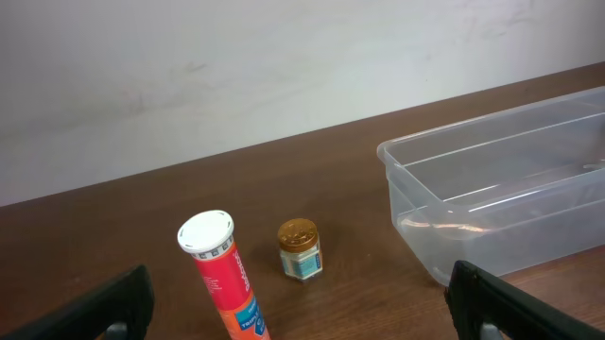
what's the side-to-side gap from the fingers to the white cap
Give it in centimeters. Round it. -> Left by 6 centimetres
What's the approach-axis offset to the small amber jar from the fingertips? Give it in centimeters. Round it. -> 16 centimetres
